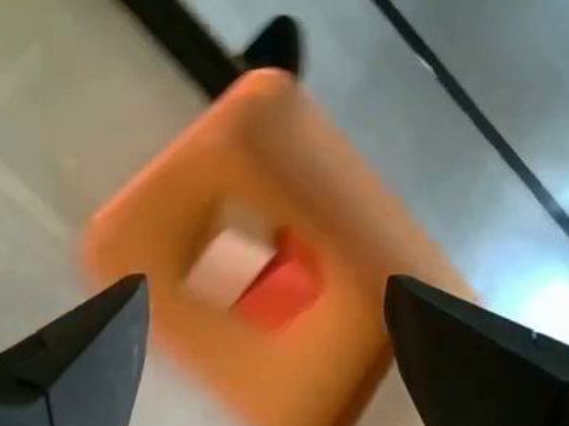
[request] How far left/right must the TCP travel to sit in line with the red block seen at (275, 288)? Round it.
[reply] Right 2cm.
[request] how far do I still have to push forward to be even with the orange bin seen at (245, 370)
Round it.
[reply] 11cm.
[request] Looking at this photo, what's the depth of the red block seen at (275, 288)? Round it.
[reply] 25cm.
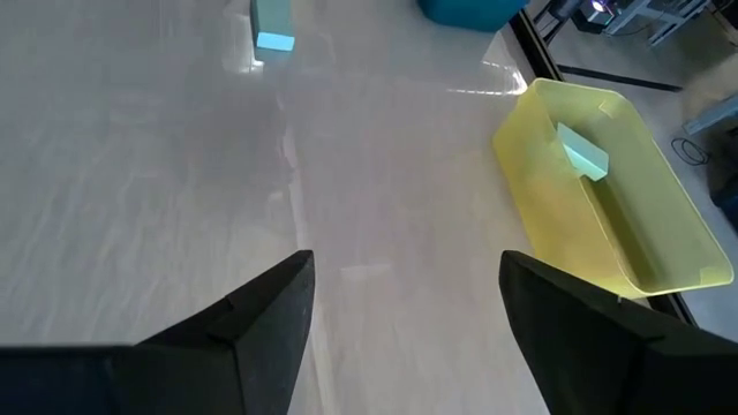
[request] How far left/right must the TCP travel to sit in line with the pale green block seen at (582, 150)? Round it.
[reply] Right 19cm.
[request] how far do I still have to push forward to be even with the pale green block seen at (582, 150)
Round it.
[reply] 24cm.
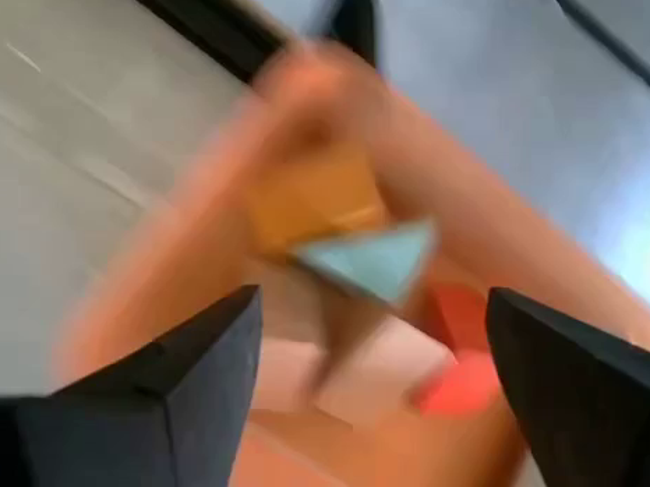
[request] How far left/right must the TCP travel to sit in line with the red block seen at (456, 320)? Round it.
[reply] Right 4cm.
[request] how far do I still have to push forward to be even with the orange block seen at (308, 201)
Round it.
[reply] 7cm.
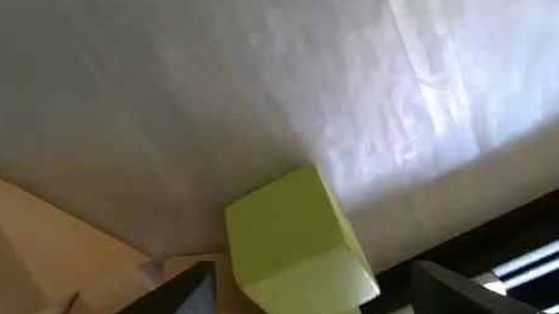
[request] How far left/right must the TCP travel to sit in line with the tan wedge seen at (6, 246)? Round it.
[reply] Left 8cm.
